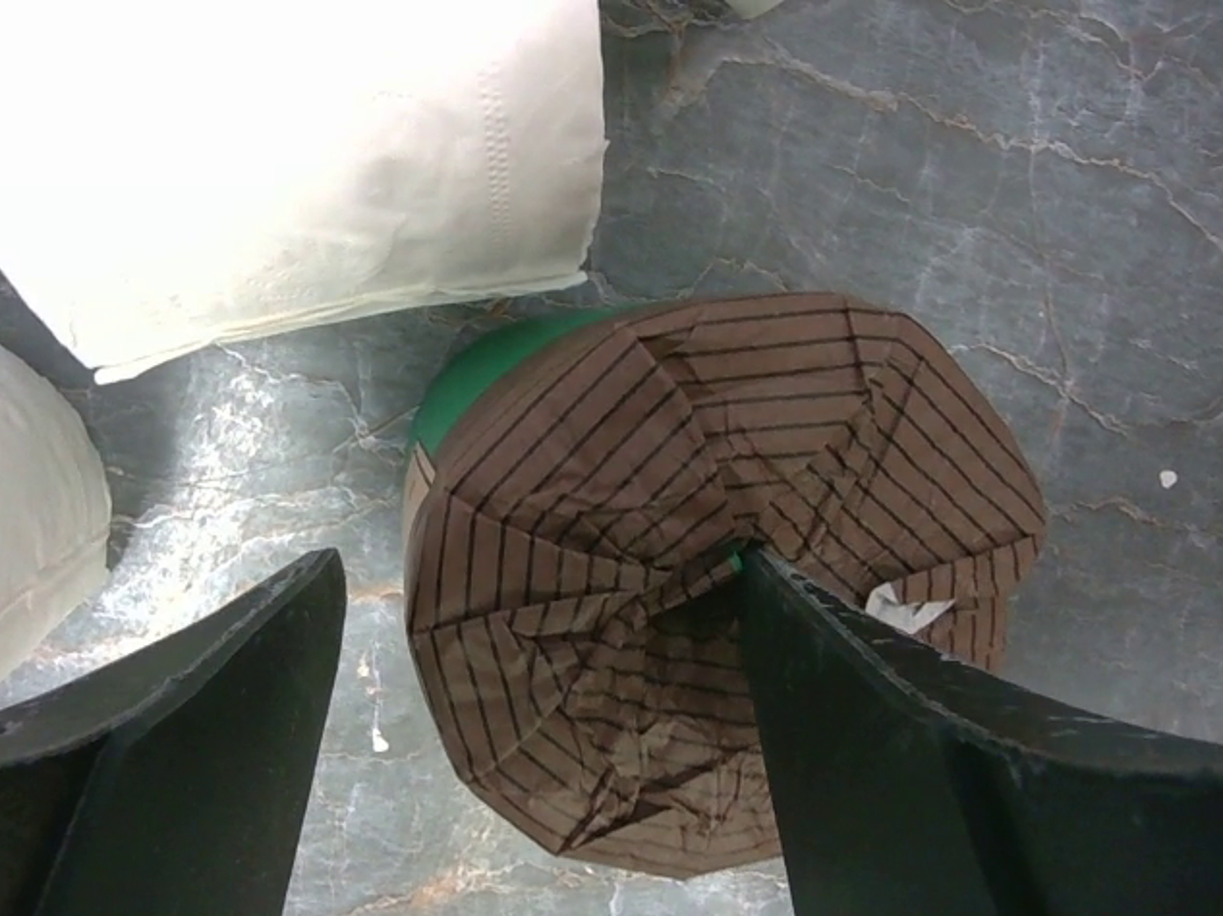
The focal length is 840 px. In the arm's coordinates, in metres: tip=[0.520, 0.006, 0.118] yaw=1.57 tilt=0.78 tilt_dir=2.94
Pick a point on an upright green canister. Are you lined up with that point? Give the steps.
Upright green canister: pixel (684, 561)
Going straight down, the gripper lands at: (539, 570)
Gap right in the image: about 0.022 m
Gap up in the image: about 0.004 m
Image right, in the arm's axes = (cos(yaw), sin(yaw)) = (cos(1.57), sin(1.57)) = (0.001, 1.000)
Image up, in the arm's axes = (-sin(yaw), cos(yaw)) = (-1.000, 0.001)
Move = gap right * image right + gap up * image up = 0.022 * (0.001, 1.000) + 0.004 * (-1.000, 0.001) = (-0.004, 0.022) m
New position = tip + move = (0.520, 0.006) + (-0.004, 0.022) = (0.516, 0.028) m
Distance to move = sqrt((-0.004)^2 + 0.022^2) = 0.022 m
Lined up (within 0.02 m)? 0.022 >= 0.02, so no
